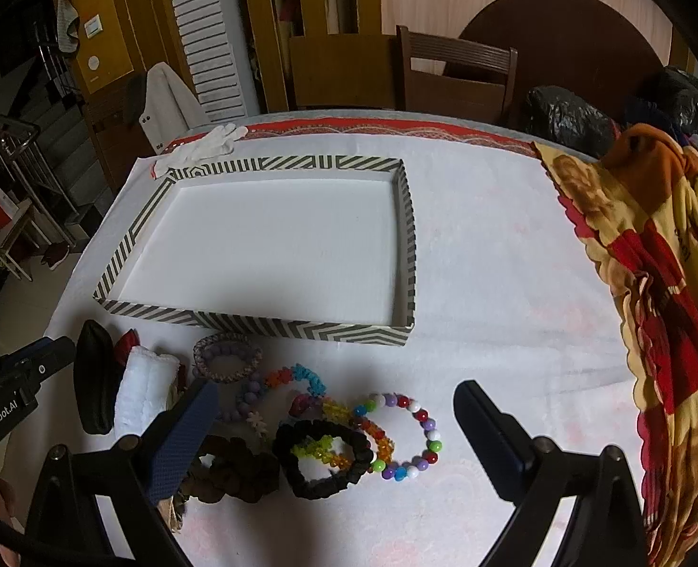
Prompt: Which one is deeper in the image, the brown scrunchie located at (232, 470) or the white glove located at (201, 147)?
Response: the white glove

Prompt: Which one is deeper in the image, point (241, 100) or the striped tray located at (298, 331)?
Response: point (241, 100)

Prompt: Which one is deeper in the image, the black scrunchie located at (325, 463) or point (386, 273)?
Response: point (386, 273)

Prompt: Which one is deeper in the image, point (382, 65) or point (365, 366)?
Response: point (382, 65)

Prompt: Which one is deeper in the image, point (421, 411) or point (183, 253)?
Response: point (183, 253)

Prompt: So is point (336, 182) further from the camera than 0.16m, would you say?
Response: yes

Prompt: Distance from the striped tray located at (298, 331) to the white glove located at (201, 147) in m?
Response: 0.427m

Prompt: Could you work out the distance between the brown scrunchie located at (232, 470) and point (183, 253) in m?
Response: 0.244m

